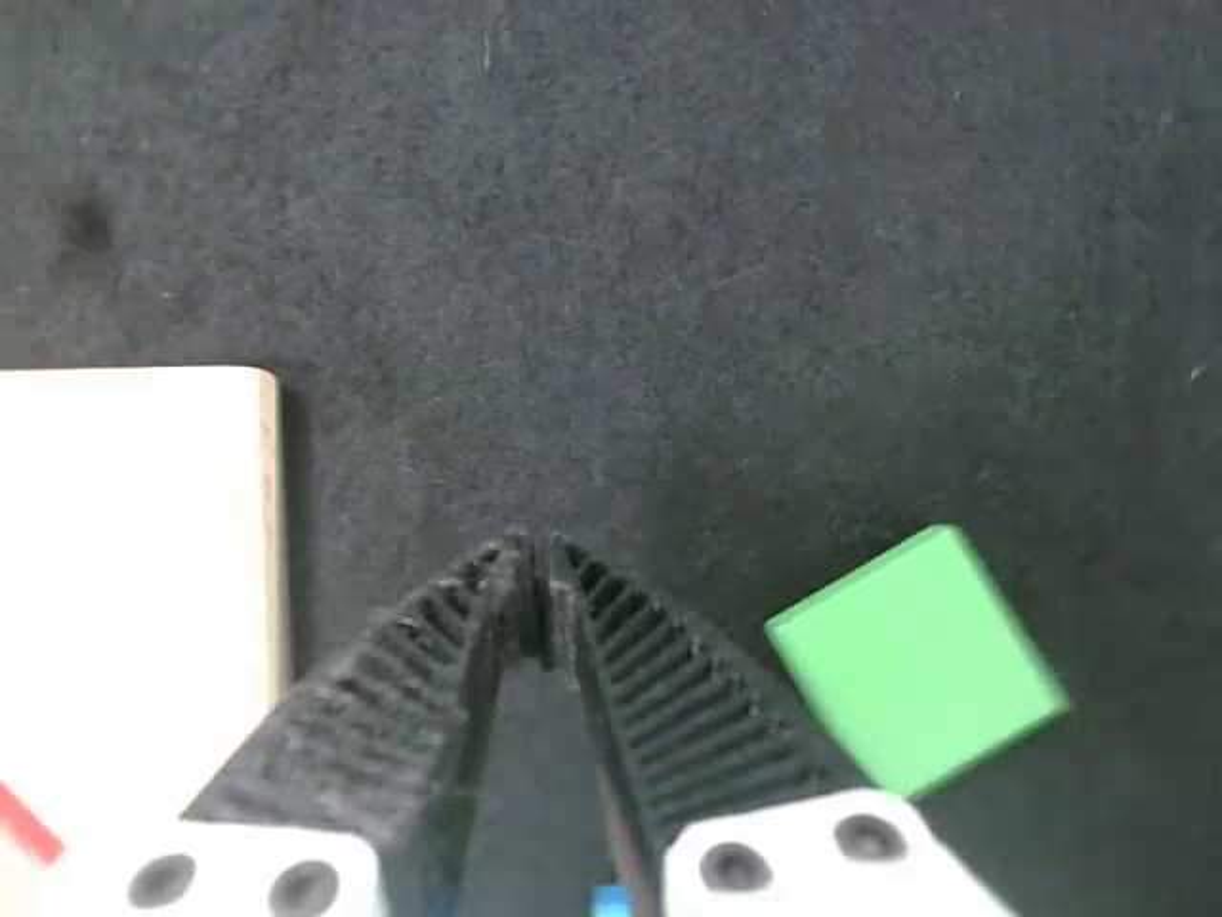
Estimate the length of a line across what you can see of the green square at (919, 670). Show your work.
Actual size ~ 3.7 cm
Endpoints: (859, 567), (974, 763)
Size in pixels = sqrt((974 - 859)**2 + (763 - 567)**2) = 227 px
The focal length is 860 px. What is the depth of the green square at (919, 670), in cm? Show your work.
Depth = focal length * actual size / size in pixels = 860 * 3.7 / 227 = 14.0 cm
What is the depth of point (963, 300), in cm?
15.9
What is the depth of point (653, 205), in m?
0.16
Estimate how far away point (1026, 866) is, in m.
0.15
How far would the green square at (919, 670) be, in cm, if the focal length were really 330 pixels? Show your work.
Depth = focal length * actual size / size in pixels = 330 * 3.7 / 227 = 5.4 cm
